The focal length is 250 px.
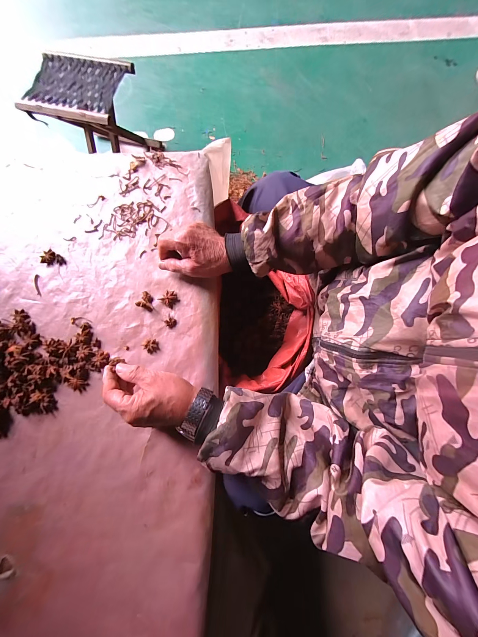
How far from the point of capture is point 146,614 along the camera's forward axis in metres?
0.326

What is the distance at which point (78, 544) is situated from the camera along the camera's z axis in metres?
0.345

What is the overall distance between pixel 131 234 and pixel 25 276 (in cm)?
19.7

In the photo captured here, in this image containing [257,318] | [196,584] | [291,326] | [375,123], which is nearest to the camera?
[196,584]

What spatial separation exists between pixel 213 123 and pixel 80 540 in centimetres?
148.8

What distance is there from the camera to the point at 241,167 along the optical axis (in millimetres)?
1108

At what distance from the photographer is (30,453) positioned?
369 mm

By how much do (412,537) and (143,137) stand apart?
59.13 inches

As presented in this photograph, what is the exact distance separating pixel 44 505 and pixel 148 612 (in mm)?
202

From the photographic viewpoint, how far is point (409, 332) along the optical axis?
27.3 cm

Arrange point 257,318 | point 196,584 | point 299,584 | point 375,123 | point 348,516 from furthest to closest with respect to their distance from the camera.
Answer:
point 375,123
point 299,584
point 257,318
point 196,584
point 348,516

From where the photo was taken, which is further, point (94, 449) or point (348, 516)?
point (94, 449)

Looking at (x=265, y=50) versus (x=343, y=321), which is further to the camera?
(x=265, y=50)

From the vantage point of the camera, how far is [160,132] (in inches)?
45.94

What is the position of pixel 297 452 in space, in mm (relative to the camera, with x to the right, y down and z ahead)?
(73, 167, 310)

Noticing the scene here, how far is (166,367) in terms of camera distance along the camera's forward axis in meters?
0.399

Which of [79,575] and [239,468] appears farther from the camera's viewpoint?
[79,575]

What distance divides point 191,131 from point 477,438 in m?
1.451

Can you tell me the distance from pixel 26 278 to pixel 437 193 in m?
0.603

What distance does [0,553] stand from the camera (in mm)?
340

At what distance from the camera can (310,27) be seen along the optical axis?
4.316 ft

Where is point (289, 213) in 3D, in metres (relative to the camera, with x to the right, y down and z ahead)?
(0.075, -0.156, 0.367)

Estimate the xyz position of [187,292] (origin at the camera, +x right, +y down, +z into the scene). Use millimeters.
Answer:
(-89, -45, 430)
